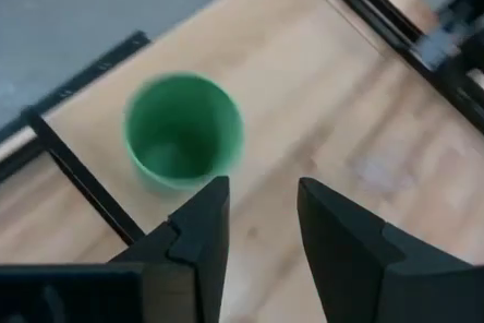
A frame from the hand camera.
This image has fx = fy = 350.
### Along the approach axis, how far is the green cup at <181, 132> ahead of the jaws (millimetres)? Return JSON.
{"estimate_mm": 227}

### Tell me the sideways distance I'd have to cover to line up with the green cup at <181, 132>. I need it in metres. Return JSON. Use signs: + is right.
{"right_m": -0.061}

